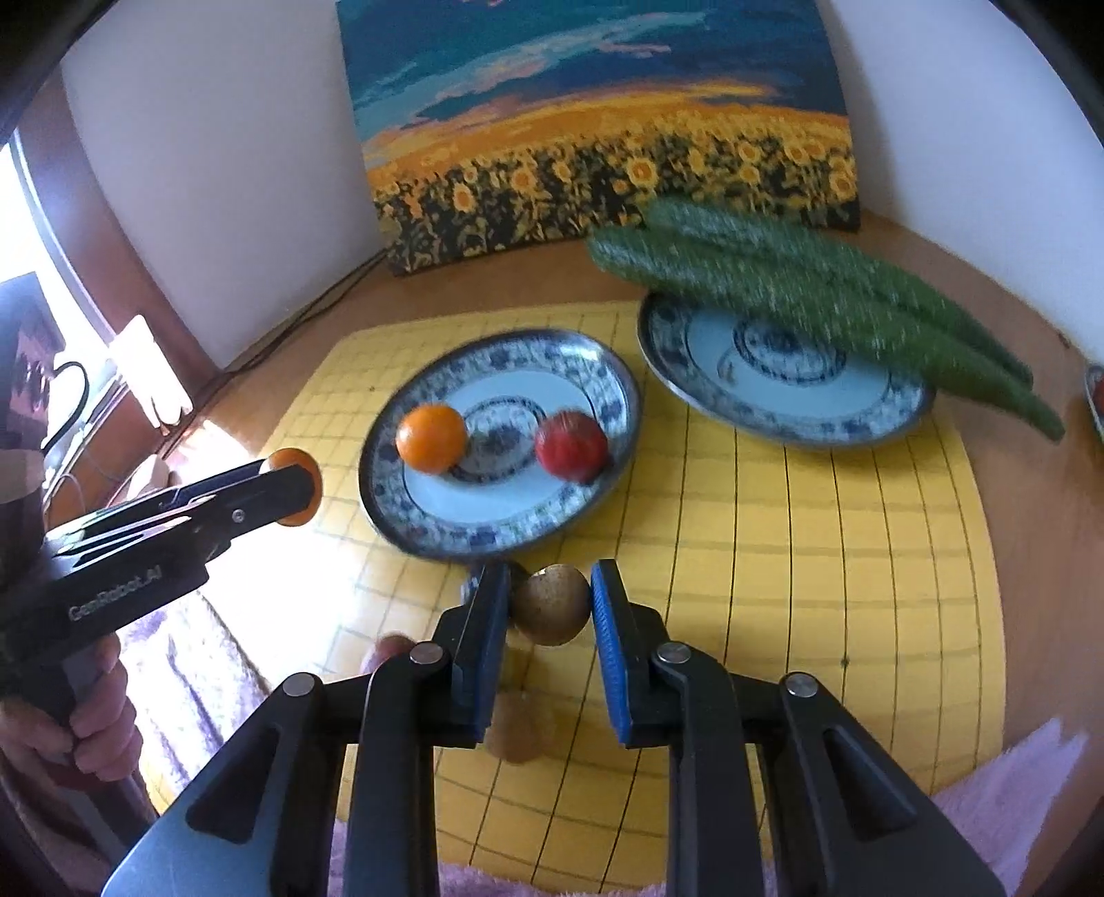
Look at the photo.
To reach the brown fruit at (550, 608), which is stationary, would the red fruit at (573, 446) move closer to the camera or farther from the camera? closer
Assess: is the brown fruit at (550, 608) too wide for a finger spread of 0.05 meters? no
is the red fruit at (573, 446) narrow enough for a gripper opening of 0.02 meters? no
In the picture, does the path from the brown fruit at (550, 608) to the red fruit at (573, 446) go down or up? up
Toward the sunflower painting: does the red fruit at (573, 446) go closer to the camera or farther from the camera? farther
Which way in the image, up or down, should the robot move the brown fruit at (550, 608) to put it at the sunflower painting? up
